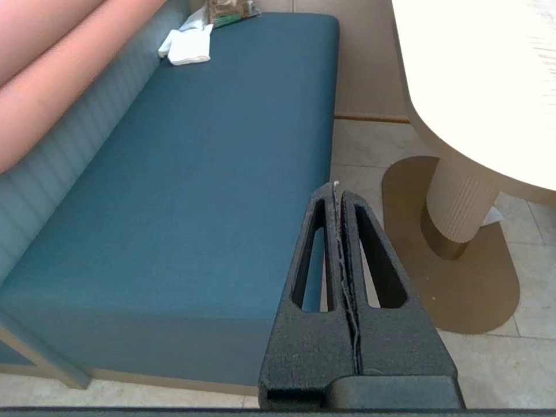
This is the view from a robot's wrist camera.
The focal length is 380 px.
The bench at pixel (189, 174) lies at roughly 805 millimeters from the camera.
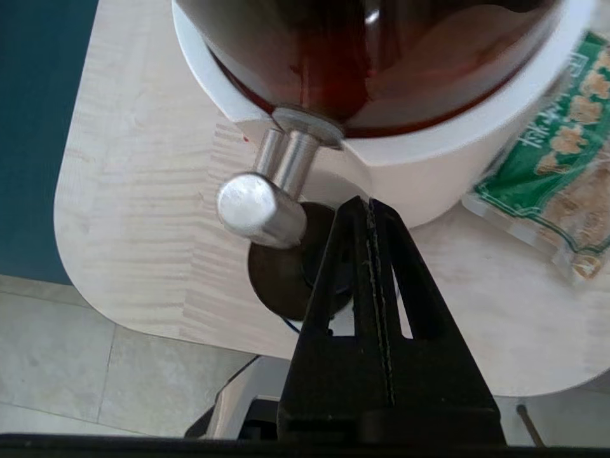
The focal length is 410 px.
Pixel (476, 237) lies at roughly 383 millimeters from the camera.
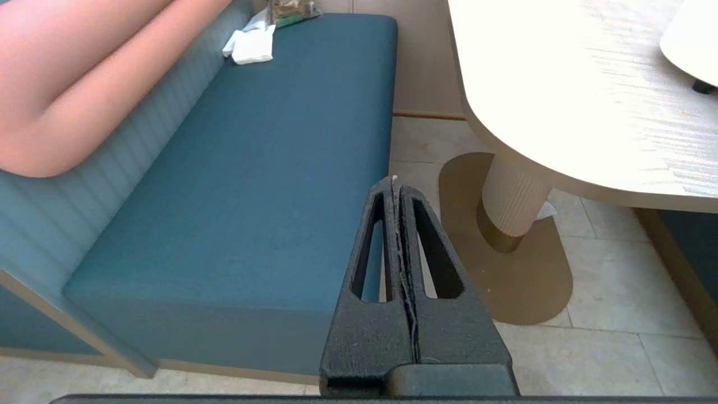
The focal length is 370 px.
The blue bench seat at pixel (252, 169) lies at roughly 792 millimeters from the camera.
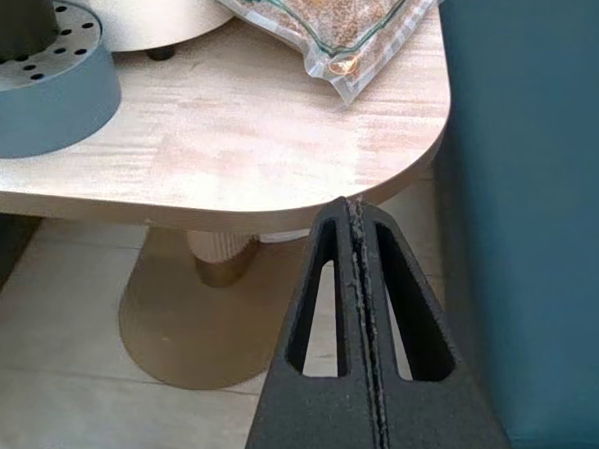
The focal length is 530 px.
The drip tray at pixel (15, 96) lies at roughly 311 millimeters from the camera.
